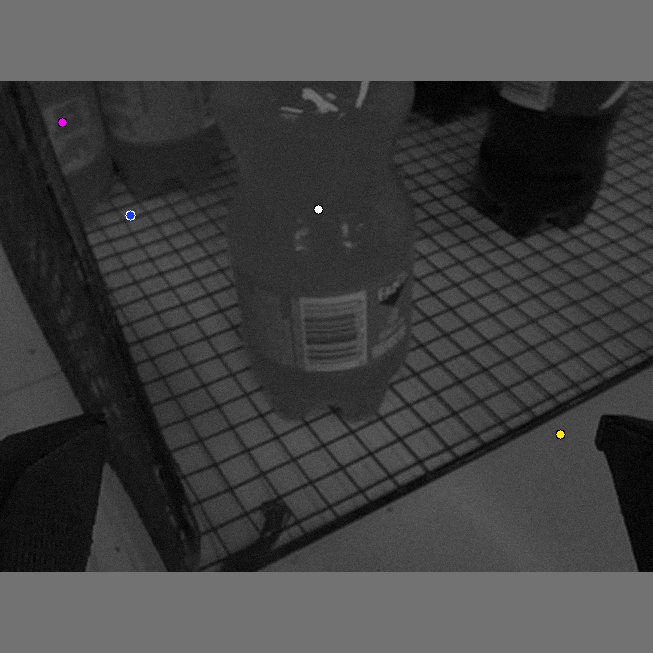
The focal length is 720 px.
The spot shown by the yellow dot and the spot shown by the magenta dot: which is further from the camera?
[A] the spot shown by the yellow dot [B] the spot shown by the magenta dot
B
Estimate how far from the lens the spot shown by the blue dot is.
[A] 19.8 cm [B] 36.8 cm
B
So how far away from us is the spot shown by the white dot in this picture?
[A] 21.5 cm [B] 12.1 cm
A
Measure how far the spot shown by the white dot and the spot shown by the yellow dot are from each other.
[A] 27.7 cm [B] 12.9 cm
B
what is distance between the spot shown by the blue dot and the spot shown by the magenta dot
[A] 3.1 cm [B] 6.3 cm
B
